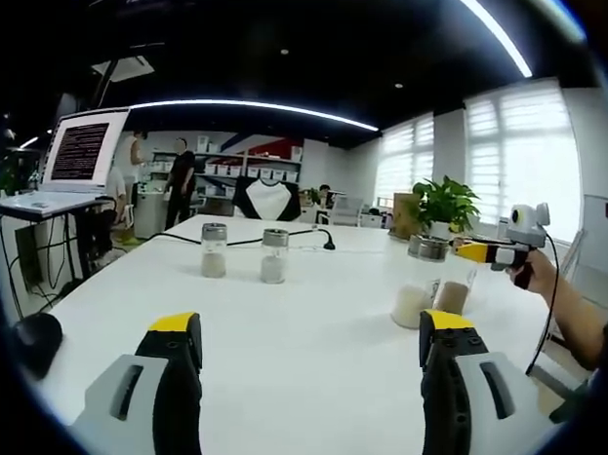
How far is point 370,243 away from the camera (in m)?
0.804

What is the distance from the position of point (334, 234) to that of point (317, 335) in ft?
2.392

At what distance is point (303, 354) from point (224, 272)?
0.718 ft

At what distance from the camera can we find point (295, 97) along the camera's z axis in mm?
3239

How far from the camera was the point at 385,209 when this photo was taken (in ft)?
12.548

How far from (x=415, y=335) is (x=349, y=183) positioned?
17.667 ft

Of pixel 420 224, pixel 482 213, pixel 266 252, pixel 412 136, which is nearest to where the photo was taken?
pixel 266 252

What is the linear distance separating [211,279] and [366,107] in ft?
13.170

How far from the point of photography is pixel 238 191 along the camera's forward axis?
48.86 inches

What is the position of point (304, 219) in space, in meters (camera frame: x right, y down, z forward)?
(0.014, -0.112, 2.930)

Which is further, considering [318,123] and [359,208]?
[318,123]

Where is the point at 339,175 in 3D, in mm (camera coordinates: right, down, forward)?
(921, -1365, 5248)

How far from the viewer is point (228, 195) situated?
15.694 ft

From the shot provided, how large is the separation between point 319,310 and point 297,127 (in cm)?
534.9

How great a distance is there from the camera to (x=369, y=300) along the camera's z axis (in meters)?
0.305

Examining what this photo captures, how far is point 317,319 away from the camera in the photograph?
0.244 metres

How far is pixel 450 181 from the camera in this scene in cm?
80.3

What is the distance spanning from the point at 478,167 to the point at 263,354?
112.49 inches

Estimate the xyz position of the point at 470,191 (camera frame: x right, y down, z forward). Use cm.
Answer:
(80.3, -17.3, 73.9)

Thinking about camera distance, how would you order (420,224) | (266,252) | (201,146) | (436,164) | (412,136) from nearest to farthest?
1. (266,252)
2. (420,224)
3. (436,164)
4. (412,136)
5. (201,146)

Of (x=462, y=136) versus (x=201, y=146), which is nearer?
(x=462, y=136)

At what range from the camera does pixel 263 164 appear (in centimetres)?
483.5
